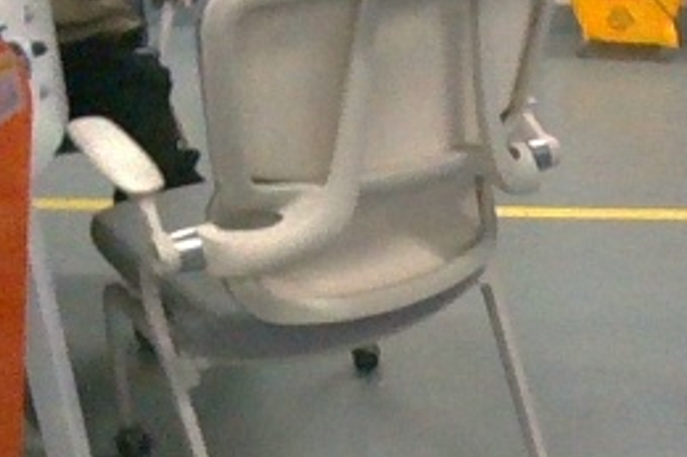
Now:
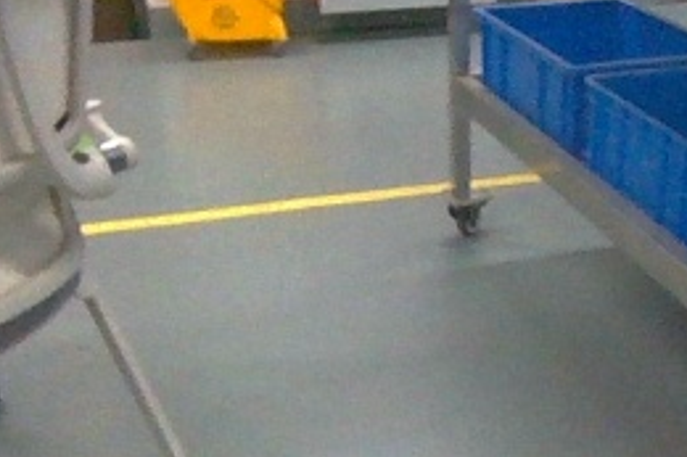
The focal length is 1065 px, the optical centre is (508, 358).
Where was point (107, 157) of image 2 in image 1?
[534, 153]
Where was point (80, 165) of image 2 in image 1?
[514, 159]
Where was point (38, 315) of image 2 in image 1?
[447, 297]
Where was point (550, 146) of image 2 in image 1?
out of view
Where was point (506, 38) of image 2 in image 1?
out of view
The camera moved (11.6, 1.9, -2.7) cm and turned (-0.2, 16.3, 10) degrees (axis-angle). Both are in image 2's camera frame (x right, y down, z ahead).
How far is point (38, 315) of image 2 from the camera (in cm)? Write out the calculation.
Same point in image 1: (447, 297)
Lens distortion: small
Corrected for the turn = (447, 297) rotated by (0.2, -16.3, -10) degrees = (120, 329)
Shift in x = 120 - 38 = 82 px
Pixels from centre = 120 - 508 = -388 px
Depth = (focal length · move right - pixels from centre · move ahead) / shift = (1065 · 11.6 - (-388) · (-2.7)) / 82 = (12354 - 1047.6) / 82 = 11306.4 / 82 = 137.9 cm
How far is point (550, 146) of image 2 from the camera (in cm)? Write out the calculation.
Same point in image 1: out of view, so can't triangulate
Depth by eye ≈ 196.7 cm
